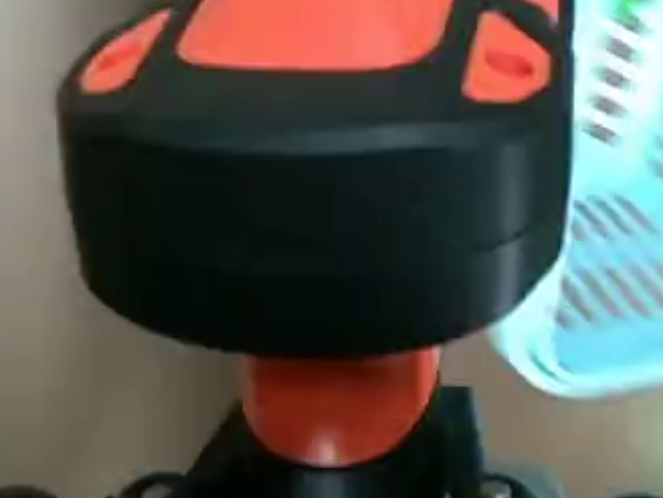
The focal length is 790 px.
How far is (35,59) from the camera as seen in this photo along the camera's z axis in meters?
0.44

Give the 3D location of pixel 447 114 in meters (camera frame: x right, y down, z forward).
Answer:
(0.012, -0.014, 0.078)

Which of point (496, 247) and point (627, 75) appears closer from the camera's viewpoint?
point (496, 247)

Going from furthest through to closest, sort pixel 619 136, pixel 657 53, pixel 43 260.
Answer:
1. pixel 619 136
2. pixel 657 53
3. pixel 43 260

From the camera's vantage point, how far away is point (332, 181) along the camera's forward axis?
0.258 feet

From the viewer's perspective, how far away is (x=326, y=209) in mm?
80

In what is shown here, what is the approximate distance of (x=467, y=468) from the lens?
0.12m

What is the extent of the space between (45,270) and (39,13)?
0.16 metres

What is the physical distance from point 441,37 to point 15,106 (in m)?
0.41

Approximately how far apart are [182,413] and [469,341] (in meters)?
0.23

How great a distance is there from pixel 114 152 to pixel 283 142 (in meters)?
0.02

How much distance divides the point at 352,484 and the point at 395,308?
4.2 cm

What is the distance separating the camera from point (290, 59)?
89 millimetres

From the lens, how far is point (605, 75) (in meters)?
0.54

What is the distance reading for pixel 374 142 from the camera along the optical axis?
3.02 inches

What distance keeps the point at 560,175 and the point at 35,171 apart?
0.43 m

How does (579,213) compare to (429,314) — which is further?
(579,213)

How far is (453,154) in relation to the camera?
0.08 meters

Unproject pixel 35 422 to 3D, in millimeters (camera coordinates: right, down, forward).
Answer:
(-202, 117, 570)

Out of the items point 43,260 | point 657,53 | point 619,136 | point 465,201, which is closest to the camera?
point 465,201

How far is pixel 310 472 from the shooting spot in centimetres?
11.7

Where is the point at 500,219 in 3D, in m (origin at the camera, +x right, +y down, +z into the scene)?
(0.018, -0.003, 0.082)
